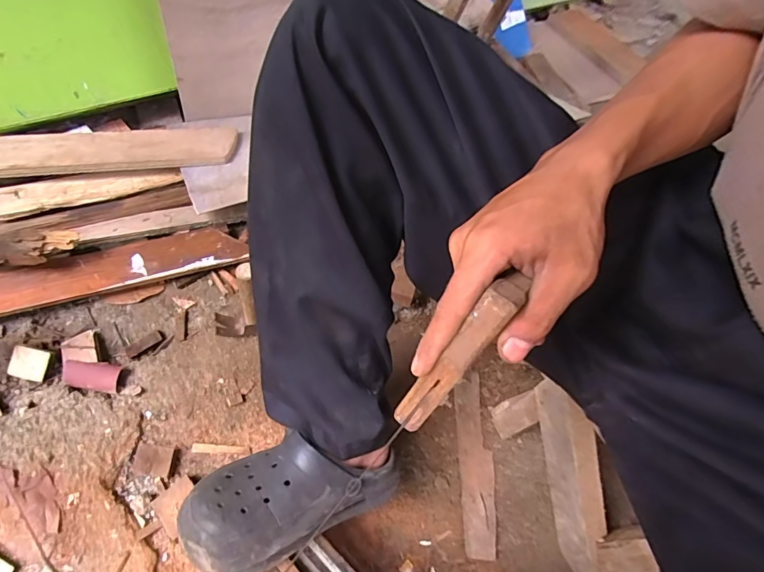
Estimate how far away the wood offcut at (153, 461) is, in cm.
64.7
